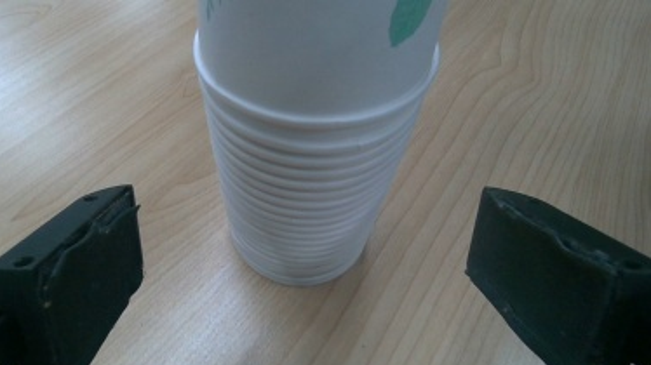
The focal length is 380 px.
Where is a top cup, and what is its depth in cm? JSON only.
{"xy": [308, 58], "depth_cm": 8.4}
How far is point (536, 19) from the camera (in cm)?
31.1
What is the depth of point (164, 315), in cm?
17.4
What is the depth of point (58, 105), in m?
0.248
